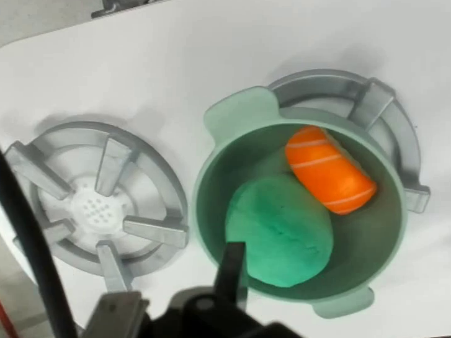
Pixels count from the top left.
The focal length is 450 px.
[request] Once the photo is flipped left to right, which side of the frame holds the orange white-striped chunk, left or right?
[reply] left
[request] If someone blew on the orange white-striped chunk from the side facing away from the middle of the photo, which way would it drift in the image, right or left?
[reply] left
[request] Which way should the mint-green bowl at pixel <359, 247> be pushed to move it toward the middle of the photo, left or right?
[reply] left
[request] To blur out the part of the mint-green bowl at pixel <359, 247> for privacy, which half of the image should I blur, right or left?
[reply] right
